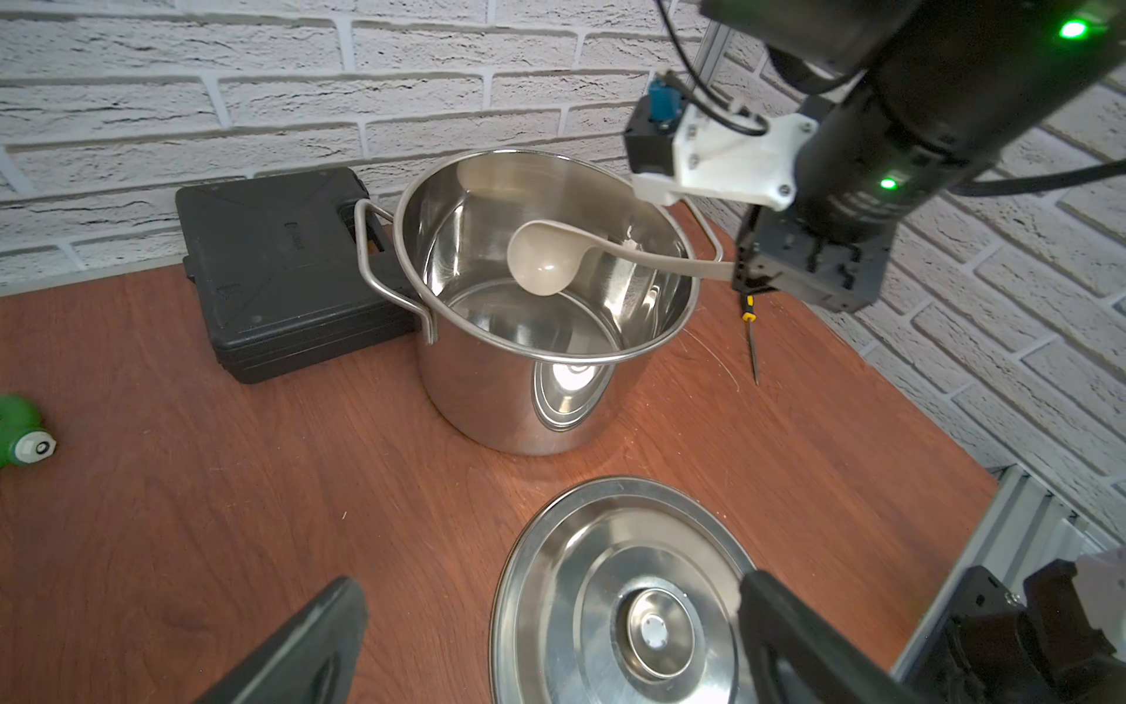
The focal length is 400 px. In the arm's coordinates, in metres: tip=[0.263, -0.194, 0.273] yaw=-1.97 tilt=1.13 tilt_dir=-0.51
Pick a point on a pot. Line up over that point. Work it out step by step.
Pot: at (529, 365)
Spot straight below the gripper: (476, 652)
Offset right in the image ≈ 0.010 m
Offset up in the image ≈ 0.151 m
Image right, in the arm's axes = (cos(yaw), sin(yaw)) = (cos(-1.97), sin(-1.97)) = (-0.389, -0.921)
Image up, in the arm's axes = (-sin(yaw), cos(yaw)) = (0.921, -0.389)
Move = offset right × image right + offset up × image up = 0.010 × (-0.389, -0.921) + 0.151 × (0.921, -0.389) = (0.135, -0.068) m
Target = tip + move = (0.263, -0.194) + (0.135, -0.068) = (0.398, -0.262) m
Distance to move = √(0.135² + (-0.068)²) = 0.151 m
Lined up before moving (within 0.02 m)? 0.151 ≥ 0.02, so no
